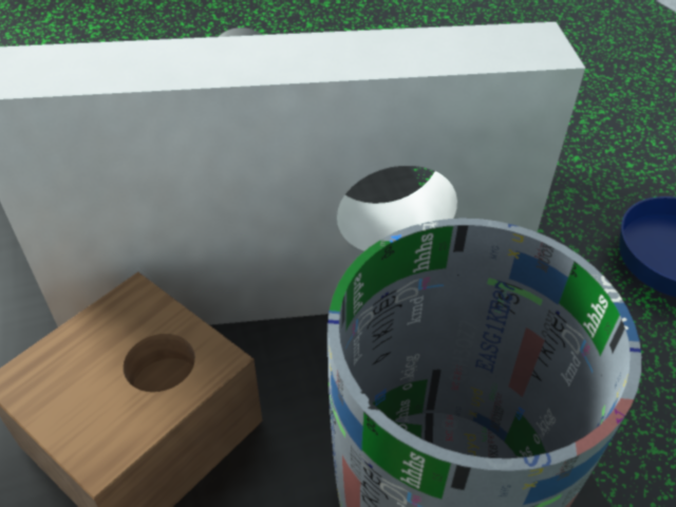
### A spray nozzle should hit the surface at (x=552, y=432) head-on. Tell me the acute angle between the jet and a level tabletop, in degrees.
3°

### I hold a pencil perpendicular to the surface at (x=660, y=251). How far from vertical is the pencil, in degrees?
0°

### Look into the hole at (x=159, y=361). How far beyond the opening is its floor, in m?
0.017 metres

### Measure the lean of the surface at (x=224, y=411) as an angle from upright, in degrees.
0°

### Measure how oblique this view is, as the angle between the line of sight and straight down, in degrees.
43°

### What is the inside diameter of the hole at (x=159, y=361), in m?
0.027 metres

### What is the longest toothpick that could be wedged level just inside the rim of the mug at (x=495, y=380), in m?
0.081 metres

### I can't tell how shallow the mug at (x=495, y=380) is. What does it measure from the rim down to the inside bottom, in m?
0.108 metres

